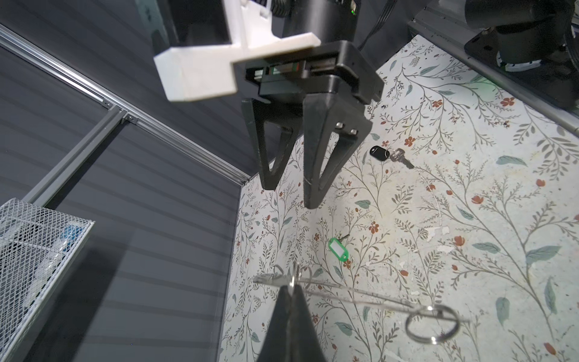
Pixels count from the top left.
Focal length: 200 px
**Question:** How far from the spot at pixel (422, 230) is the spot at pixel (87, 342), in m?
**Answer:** 0.625 metres

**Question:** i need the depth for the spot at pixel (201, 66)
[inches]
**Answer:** 3.6 inches

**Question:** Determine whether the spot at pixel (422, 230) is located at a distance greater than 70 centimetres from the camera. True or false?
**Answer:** False

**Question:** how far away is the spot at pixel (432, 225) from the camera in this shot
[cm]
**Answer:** 29.1 centimetres

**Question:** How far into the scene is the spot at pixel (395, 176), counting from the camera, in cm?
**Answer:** 36.4 centimetres

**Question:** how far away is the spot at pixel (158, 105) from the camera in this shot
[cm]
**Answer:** 64.9 centimetres

